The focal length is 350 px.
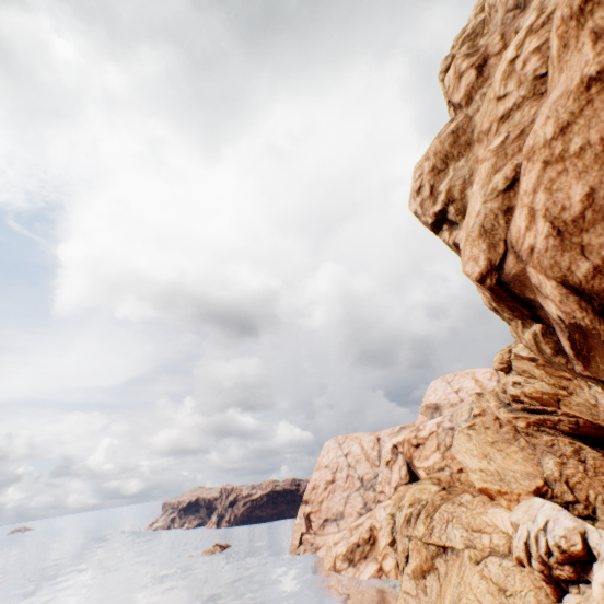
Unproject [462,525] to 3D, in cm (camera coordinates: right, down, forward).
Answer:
(2369, 3317, 5052)

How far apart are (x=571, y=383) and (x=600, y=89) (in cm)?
4041

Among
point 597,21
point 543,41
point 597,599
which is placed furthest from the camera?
point 597,599

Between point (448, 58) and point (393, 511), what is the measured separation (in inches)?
2673

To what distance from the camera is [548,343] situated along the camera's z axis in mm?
9977

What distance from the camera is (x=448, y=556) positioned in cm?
4968

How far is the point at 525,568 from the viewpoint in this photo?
1652 inches

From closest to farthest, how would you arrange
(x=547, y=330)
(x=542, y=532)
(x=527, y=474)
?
(x=547, y=330) → (x=542, y=532) → (x=527, y=474)

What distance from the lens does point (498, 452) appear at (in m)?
50.5

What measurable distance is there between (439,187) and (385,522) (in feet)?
221

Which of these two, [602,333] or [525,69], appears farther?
[525,69]

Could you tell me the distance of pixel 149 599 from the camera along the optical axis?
2735 inches

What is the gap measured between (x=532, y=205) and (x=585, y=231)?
3.07ft

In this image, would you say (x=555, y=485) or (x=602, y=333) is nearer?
(x=602, y=333)

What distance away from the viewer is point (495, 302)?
22.3 ft

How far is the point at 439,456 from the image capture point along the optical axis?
235ft

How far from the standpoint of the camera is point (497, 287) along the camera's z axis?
20.8 ft

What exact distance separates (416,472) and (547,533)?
40.0 meters

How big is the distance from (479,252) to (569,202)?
2006mm

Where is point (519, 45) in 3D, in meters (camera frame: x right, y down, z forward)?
(4.28, -5.03, 7.09)

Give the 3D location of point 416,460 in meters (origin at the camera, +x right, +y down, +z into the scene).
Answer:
(25.24, 35.07, 76.00)

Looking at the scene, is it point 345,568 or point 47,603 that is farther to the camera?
point 47,603

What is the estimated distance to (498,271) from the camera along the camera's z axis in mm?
6281
